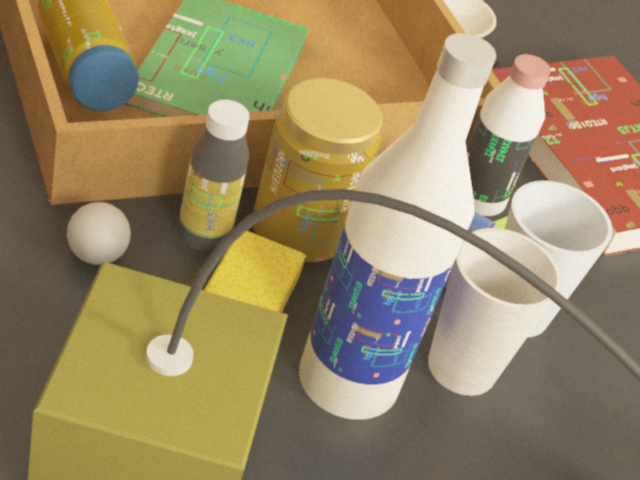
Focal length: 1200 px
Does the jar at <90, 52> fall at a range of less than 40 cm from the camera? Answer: no
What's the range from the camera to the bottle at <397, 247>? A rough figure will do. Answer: around 74 cm
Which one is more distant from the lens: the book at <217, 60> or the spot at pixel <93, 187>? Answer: the book at <217, 60>
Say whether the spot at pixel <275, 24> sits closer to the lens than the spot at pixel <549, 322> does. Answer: no
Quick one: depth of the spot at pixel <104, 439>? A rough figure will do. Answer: around 69 cm
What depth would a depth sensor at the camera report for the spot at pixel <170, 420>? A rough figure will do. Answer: around 70 cm
